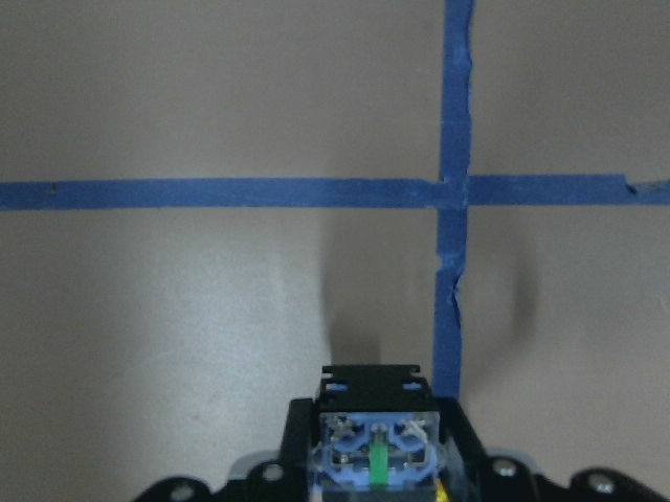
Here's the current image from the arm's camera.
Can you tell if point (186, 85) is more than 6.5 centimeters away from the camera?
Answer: yes
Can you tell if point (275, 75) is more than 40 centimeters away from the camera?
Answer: no
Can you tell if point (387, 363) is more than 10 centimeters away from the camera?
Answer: yes
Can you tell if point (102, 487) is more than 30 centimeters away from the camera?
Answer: no
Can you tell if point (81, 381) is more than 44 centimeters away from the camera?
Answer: no
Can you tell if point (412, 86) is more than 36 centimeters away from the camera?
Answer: no
